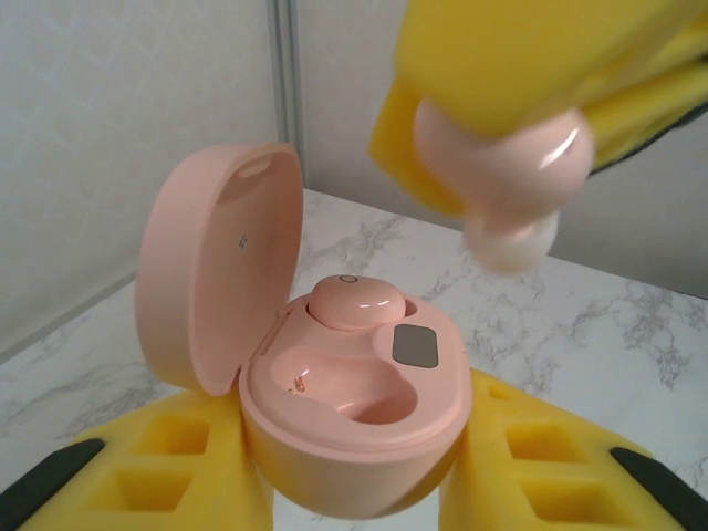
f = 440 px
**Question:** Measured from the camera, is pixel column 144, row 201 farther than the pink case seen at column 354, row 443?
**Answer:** Yes.

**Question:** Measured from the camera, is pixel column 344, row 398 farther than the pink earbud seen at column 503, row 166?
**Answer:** Yes.

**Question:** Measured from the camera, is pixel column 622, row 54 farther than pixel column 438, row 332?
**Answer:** No.

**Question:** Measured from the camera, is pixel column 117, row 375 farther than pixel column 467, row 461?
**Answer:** Yes.

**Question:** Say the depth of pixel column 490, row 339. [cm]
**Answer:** Roughly 48.3 centimeters.

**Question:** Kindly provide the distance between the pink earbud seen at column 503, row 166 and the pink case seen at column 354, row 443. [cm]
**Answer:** Roughly 4.0 centimeters.

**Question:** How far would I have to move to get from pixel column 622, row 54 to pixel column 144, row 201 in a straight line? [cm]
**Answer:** Roughly 62.7 centimeters.

